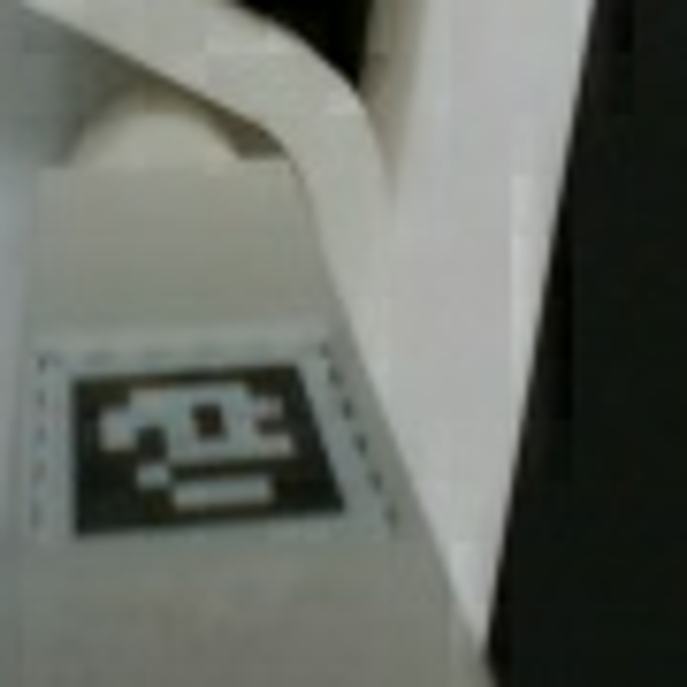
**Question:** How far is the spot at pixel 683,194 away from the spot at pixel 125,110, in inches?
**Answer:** 3.3 inches.

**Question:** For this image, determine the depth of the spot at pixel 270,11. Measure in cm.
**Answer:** 17.0 centimetres.

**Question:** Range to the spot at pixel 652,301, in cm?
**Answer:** 19.0 centimetres.

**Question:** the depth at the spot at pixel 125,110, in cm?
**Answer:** 15.5 centimetres.

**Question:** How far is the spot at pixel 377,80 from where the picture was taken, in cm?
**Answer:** 15.6 centimetres.

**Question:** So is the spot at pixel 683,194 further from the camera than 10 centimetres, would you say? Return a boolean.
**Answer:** True

